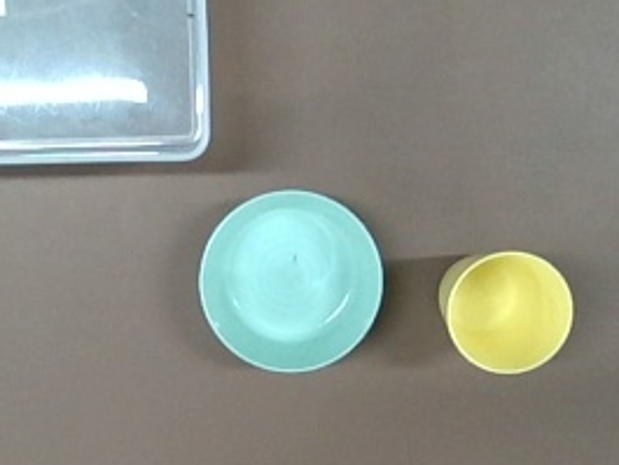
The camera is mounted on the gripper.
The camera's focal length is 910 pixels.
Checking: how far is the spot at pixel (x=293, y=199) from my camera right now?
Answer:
0.620 metres
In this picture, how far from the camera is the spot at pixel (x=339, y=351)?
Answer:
0.599 metres
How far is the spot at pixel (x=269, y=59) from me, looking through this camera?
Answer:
0.624 metres
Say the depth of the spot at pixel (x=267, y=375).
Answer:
0.639 metres
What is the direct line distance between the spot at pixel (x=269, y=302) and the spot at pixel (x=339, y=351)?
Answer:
0.067 metres
